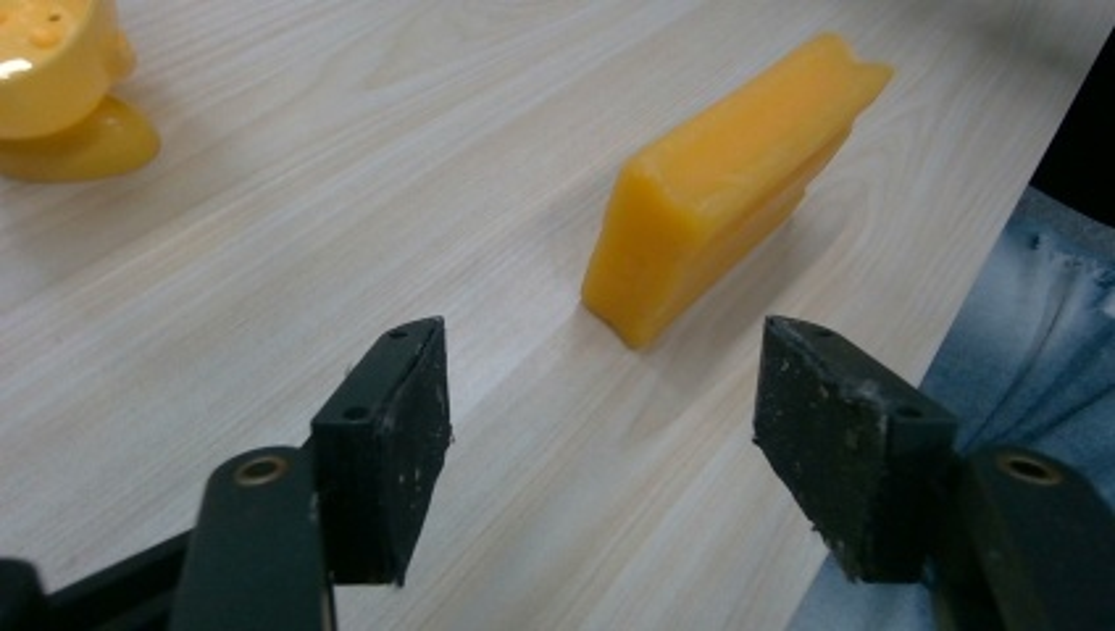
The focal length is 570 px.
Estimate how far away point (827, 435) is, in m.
0.080
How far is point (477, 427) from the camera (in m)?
0.181
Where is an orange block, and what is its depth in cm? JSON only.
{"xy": [711, 187], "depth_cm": 15.5}
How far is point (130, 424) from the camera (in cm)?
16.3
